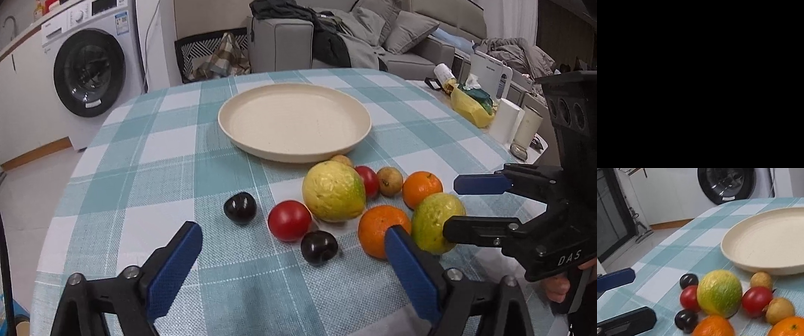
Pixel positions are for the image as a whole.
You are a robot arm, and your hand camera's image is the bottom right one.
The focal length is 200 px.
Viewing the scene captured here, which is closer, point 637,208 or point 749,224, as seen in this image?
point 749,224

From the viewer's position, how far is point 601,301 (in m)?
0.377

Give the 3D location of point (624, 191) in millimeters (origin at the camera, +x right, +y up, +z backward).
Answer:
(-920, 722, -2120)

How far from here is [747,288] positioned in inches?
8.84

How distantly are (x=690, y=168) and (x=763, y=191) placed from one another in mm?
645

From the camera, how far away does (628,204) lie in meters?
2.183

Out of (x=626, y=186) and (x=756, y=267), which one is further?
(x=626, y=186)

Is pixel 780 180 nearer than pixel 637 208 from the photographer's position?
Yes

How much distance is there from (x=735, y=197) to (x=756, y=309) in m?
1.203

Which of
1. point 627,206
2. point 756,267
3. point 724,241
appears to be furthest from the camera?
point 627,206

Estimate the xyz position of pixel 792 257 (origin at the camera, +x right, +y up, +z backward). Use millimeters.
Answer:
(118, -5, -238)

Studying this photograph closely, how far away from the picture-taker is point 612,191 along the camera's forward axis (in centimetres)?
208.4

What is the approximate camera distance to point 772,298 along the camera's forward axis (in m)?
0.168

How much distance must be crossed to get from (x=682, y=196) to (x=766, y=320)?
1673 millimetres

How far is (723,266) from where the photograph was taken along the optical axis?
0.287m

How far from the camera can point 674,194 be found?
5.898 feet

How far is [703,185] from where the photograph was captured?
4.544ft

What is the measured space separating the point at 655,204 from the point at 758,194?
1203 mm

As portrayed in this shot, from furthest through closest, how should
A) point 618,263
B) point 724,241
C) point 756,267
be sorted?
point 618,263 → point 724,241 → point 756,267

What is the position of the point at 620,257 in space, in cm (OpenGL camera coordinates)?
(-91.9, -1.4, -213.5)

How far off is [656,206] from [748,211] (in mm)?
1751

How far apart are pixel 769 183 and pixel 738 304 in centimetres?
115.2

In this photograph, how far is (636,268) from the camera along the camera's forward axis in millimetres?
429
